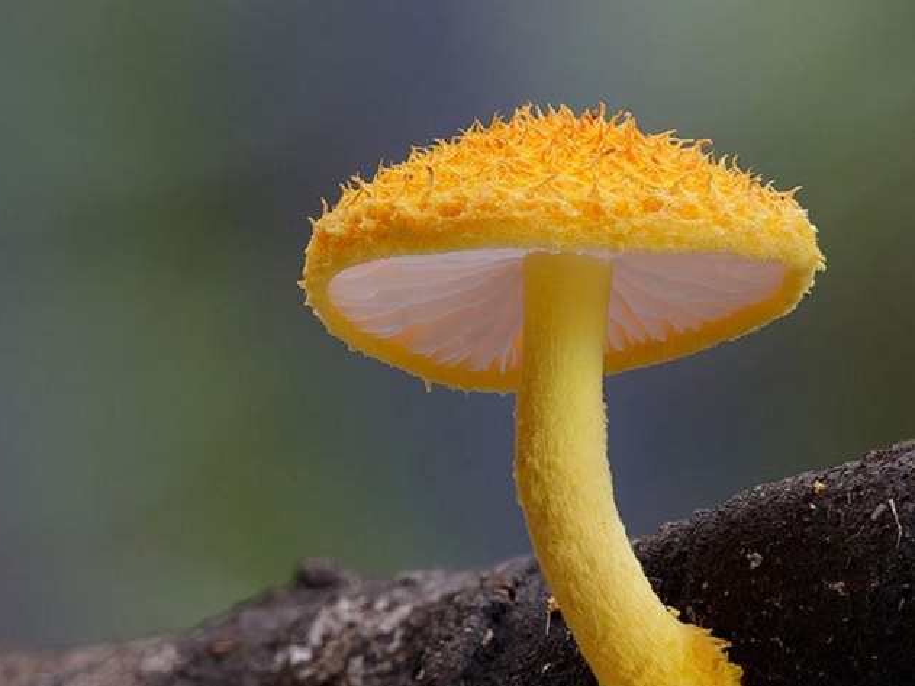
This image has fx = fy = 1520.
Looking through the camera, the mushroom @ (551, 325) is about 7.0 cm away.
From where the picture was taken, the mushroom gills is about 8.2 cm away.
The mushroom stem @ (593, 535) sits 7.0 cm from the camera.
